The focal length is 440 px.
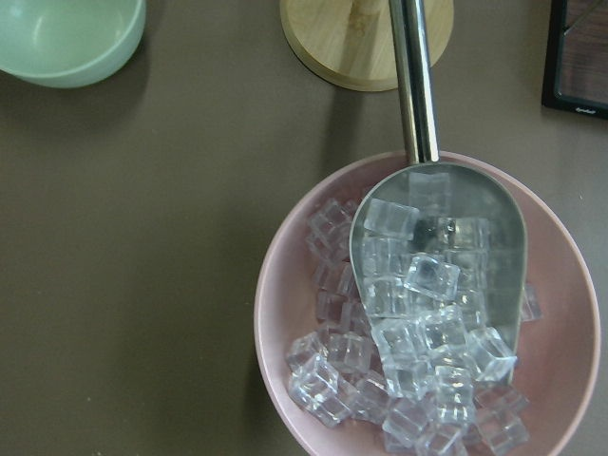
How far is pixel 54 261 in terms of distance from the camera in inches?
13.60

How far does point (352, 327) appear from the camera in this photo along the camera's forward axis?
29.7 centimetres

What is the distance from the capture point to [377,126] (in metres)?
0.374

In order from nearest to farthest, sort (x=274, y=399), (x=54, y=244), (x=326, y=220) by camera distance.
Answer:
(x=274, y=399), (x=326, y=220), (x=54, y=244)

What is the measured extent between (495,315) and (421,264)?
58 millimetres

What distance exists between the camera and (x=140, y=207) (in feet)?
1.164

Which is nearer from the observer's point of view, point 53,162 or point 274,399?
point 274,399

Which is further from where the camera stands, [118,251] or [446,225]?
[118,251]

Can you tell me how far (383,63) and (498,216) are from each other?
176 mm

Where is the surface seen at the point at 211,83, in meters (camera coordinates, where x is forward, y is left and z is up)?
(0.374, 0.080, 0.122)

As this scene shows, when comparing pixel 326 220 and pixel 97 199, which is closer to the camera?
pixel 326 220

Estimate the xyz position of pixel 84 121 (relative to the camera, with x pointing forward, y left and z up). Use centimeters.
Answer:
(36.4, 18.4, 8.8)

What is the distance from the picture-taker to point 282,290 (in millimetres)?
289

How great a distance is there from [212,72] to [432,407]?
1.008 feet

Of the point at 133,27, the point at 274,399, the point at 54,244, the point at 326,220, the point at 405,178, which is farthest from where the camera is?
the point at 54,244

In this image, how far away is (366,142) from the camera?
1.219 ft

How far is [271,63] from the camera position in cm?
37.9

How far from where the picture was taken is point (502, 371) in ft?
0.847

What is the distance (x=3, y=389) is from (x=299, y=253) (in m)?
0.248

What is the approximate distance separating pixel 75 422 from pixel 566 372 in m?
0.341

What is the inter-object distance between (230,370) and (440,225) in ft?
0.628

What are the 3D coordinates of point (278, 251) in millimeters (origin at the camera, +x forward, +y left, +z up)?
(260, 16, -15)

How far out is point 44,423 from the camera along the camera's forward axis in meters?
0.326
